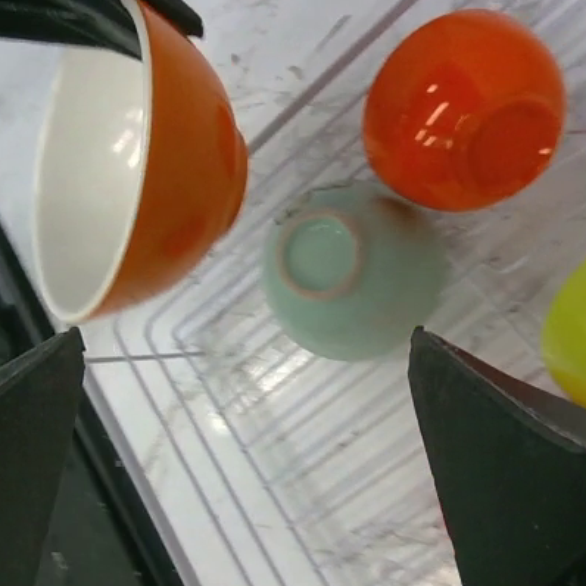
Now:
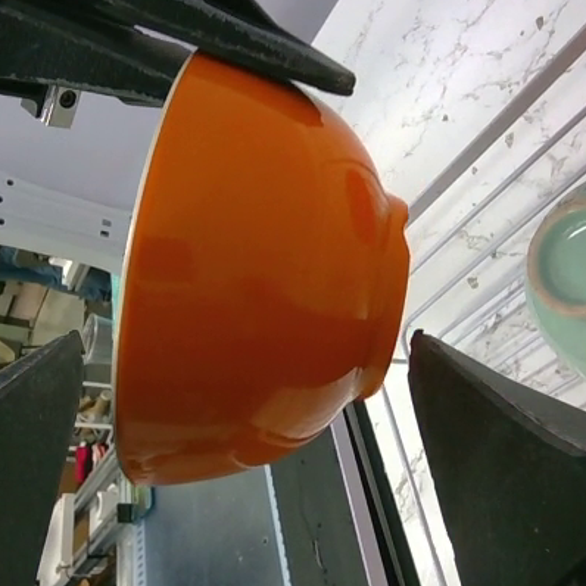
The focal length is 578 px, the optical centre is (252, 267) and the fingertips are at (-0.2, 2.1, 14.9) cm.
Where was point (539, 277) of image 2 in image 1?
[285, 270]
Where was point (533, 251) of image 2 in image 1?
[280, 249]
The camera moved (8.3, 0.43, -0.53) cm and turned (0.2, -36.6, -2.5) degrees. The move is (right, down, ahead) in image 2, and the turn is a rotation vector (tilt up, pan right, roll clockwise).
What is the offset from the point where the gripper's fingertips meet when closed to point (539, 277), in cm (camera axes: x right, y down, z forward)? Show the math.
In image 1: (285, 270)
Lens distortion: small
Corrected for the turn = (285, 270) rotated by (-0.2, 36.6, 2.5) degrees = (734, 285)
Shift in x = 734 - 539 = 195 px
Pixels from centre = 734 - 252 = 482 px
Depth = (focal length · move right - pixels from centre · move ahead) / shift = (578 · 8.3 - 482 · (-0.53)) / 195 = (4797.4 - (-255.46)) / 195 = 5052.86 / 195 = 25.9 cm
Right of the camera = (x - centre x) · depth / focal length = (539 - 252) · 25.9 / 578 = 12.9 cm
Down from the camera = (y - centre y) · depth / focal length = (277 - 267) · 25.9 / 578 = 0.4 cm
Offset = (right, down, depth) - fingertips = (12.9, 0.4, 25.9) - (-0.2, 2.1, 14.9) = (13.1, -1.7, 11.0) cm
Would the fingertips close on that exact spot? no
